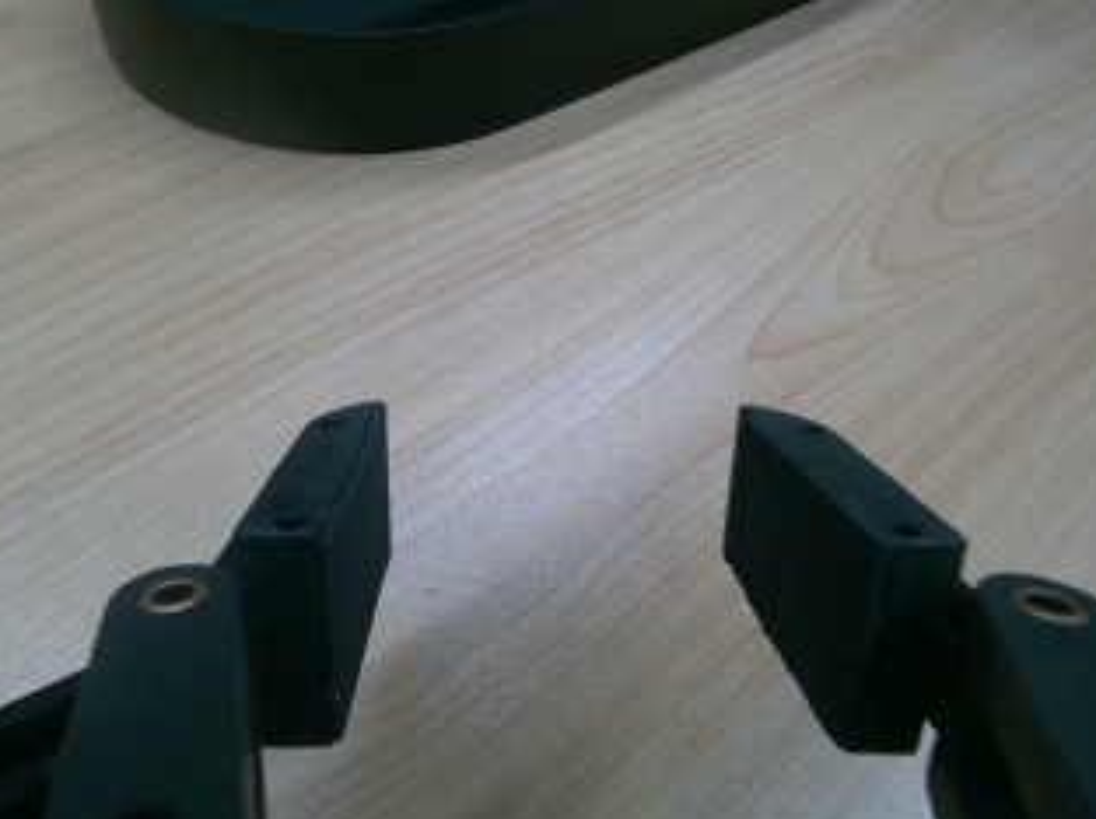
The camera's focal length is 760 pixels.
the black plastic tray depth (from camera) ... 7.0 inches
